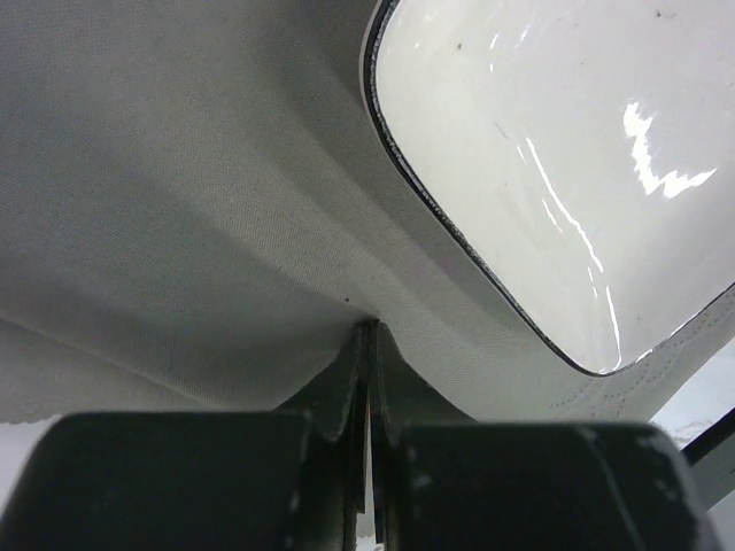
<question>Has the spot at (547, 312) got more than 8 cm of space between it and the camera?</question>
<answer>yes</answer>
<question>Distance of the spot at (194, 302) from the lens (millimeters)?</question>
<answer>122 mm</answer>
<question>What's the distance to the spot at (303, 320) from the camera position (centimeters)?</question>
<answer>13.7 cm</answer>
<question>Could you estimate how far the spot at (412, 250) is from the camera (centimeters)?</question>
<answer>13.8 cm</answer>
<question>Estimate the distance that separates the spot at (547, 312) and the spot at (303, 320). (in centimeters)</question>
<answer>8.6 cm</answer>
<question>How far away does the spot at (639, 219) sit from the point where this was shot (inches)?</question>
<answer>6.2 in</answer>
